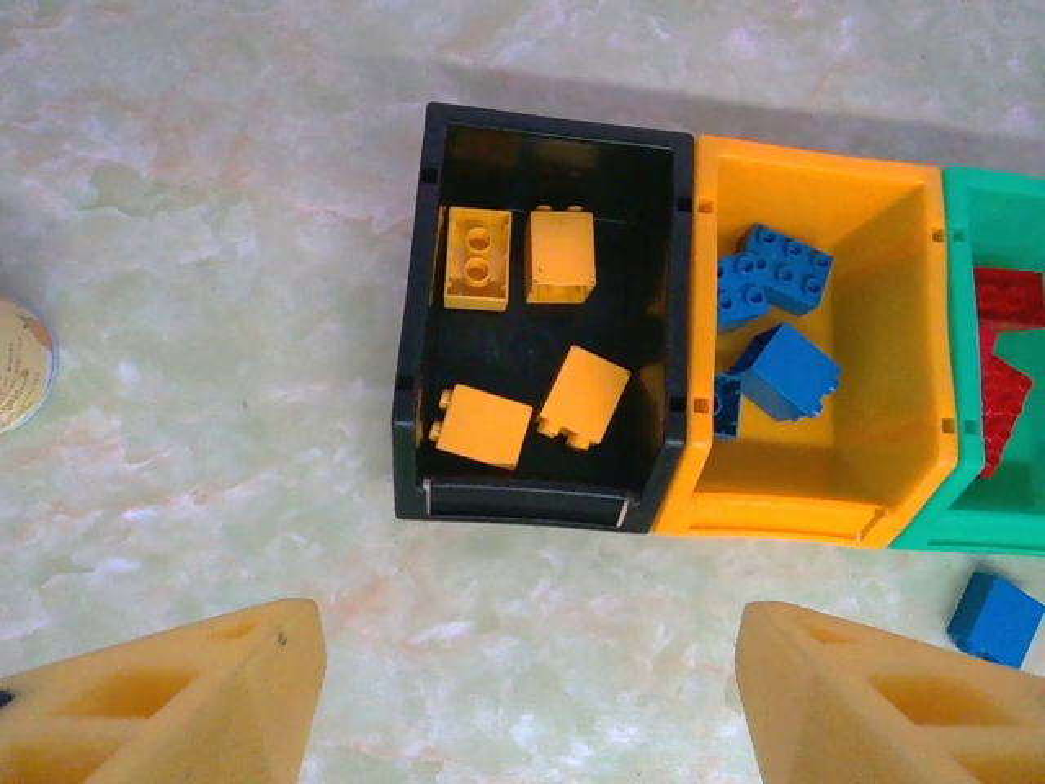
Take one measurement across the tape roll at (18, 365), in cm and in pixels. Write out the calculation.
Real size ≈ 5.3 cm
Edge pixels: (28, 309), (28, 418)
Apparent size = 418 − 309 = 109 px
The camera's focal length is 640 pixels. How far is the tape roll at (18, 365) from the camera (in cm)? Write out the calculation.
Depth = focal length × real size / apparent size = 640 × 5.3 / 109 = 31.1 cm
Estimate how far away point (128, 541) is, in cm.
30.9
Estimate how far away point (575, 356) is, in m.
0.311
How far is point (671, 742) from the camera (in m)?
0.321
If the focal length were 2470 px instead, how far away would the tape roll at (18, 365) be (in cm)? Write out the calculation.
Depth = focal length × real size / apparent size = 2470 × 5.3 / 109 = 120.1 cm
